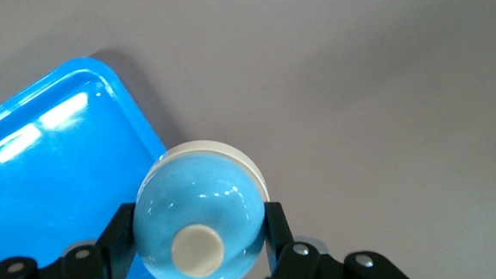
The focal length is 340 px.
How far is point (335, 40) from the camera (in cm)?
34.1
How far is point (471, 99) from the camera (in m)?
0.35
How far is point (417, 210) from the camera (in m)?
0.37
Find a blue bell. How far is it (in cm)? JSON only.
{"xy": [199, 223], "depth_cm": 12.5}
